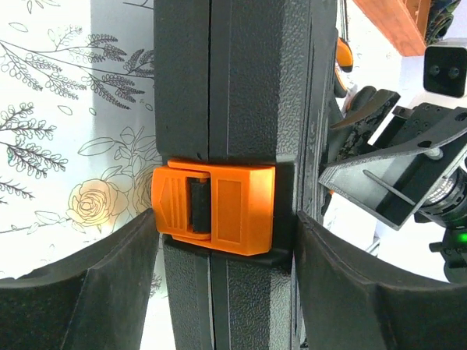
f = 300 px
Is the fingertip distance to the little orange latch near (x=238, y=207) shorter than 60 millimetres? yes
